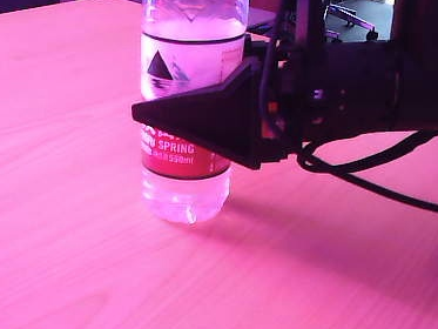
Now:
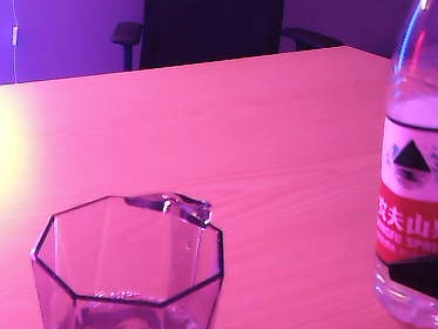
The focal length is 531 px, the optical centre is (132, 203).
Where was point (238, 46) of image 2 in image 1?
[19, 3]
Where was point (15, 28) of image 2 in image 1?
out of view
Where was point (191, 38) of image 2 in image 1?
out of view
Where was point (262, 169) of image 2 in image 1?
[16, 125]
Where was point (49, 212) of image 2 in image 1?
out of view
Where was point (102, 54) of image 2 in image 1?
out of view
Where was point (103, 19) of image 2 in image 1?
out of view
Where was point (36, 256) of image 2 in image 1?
out of view
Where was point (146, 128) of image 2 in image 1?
out of view
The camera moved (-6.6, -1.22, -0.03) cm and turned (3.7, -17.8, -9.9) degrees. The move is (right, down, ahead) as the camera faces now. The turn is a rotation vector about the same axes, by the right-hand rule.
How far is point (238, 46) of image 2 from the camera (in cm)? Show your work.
Same point in image 1: (19, 3)
Lens distortion: small
Corrected for the turn = (19, 3) rotated by (-3.7, 17.8, 9.9) degrees = (218, 41)
Parallax in x = 218 - 238 = -20 px
Pixels from centre = 218 - 132 = 86 px
Depth = (focal length × move right - pixels from centre × move ahead) / parallax = (531 × (-6.6) - 86 × (-0.03)) / (-20) = (-3504.6 - (-2.58)) / (-20) = -3502.02 / (-20) = 175.1 cm
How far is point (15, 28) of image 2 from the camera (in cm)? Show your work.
Same point in image 1: out of view, so can't triangulate
Estimated depth ≈ 180.3 cm
